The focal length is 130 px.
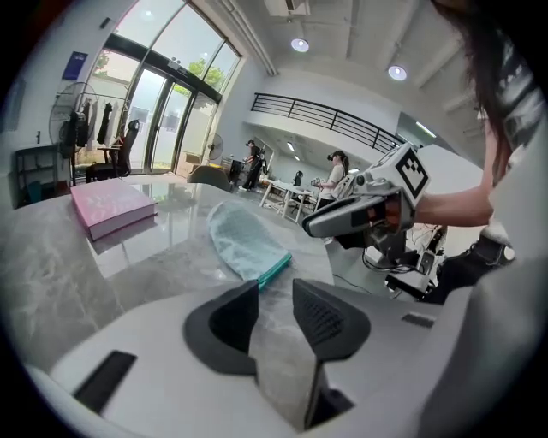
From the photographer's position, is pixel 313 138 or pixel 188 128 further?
pixel 313 138

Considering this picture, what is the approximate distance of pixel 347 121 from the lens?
10.419ft

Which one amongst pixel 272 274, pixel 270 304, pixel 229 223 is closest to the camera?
pixel 270 304

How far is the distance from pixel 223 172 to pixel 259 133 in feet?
15.317

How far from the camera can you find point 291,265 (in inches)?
10.80

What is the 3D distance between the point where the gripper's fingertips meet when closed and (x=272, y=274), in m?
0.103

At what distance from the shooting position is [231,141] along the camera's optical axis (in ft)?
12.754

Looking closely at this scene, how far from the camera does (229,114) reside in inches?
127.70

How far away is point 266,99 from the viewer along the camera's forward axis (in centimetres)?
362.3

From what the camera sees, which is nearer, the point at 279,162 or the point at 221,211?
the point at 221,211

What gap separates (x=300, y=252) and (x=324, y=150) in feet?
15.541

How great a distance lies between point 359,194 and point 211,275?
0.269 meters

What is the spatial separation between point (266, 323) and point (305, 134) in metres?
4.520

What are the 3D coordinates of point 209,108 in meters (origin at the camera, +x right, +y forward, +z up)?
(-1.880, 2.823, 3.162)

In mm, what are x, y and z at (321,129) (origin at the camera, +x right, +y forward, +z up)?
(1468, 3438, 2742)

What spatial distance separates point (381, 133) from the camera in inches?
114.86

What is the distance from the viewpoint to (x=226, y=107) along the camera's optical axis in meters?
3.021

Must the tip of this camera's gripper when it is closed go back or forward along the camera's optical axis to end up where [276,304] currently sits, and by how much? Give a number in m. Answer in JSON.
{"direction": "forward", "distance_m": 0.064}

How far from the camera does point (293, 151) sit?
16.156ft

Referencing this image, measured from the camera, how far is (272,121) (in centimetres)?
374.5

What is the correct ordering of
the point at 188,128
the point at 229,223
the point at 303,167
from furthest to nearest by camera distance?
the point at 303,167, the point at 188,128, the point at 229,223

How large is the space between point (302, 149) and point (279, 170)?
50.58 inches

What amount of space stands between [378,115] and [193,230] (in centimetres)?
540.2

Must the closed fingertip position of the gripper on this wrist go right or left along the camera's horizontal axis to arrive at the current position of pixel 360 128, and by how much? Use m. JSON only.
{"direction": "right", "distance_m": 2.687}

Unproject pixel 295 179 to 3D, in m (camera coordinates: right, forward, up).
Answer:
(0.568, 3.319, 1.012)

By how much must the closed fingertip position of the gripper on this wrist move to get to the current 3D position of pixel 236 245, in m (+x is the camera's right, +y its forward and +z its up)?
(-0.076, 0.114, 0.002)

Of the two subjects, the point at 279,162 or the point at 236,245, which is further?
the point at 279,162
